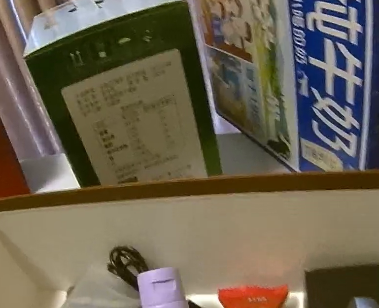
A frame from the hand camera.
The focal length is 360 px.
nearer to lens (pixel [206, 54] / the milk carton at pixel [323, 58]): milk carton at pixel [323, 58]
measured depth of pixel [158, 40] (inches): 10.6
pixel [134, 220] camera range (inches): 9.4
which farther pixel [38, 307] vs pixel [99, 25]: pixel [38, 307]
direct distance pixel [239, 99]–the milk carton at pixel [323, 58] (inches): 7.0
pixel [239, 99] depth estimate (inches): 17.3
